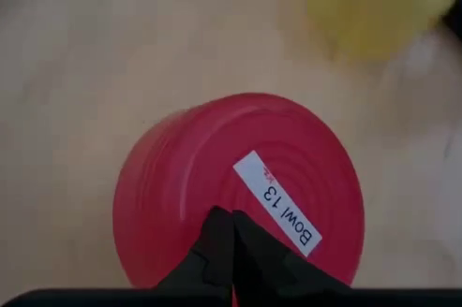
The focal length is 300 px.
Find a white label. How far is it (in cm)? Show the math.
Location: (261, 182)
Edges: (268, 212), (288, 196)
Apparent span = √((288 - 268)² + (212 - 196)²) = 26 px
True span ≈ 1.0 cm
Depth = focal length × true span / apparent span = 300 × 1.0 / 26 = 11.5 cm
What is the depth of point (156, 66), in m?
0.141
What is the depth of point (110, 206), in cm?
12.4
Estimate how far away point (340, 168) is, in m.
0.127
